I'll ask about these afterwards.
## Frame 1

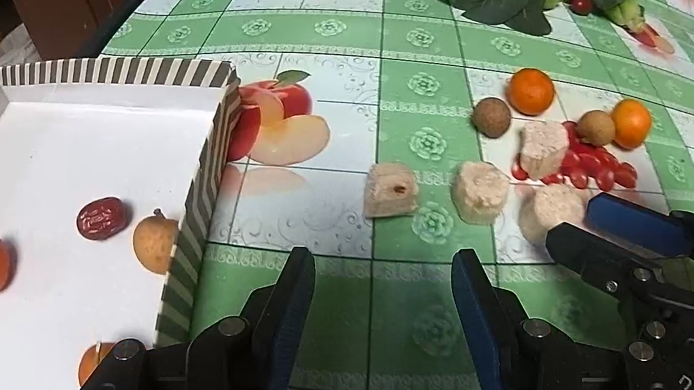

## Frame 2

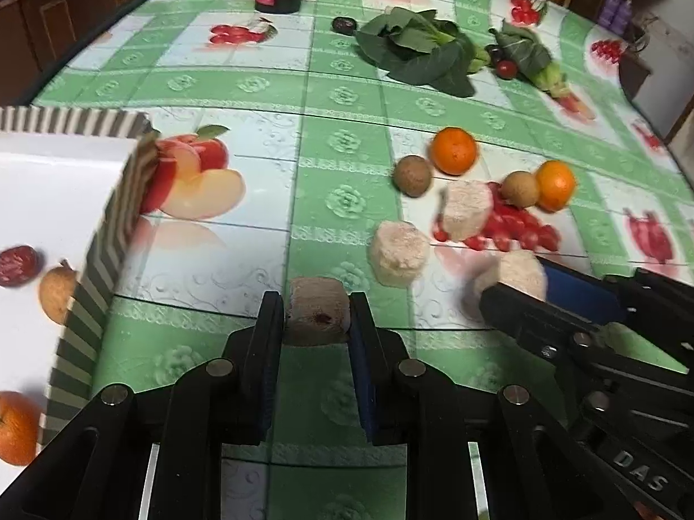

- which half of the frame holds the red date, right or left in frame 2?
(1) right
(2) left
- (2)
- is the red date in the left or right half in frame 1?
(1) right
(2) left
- (2)
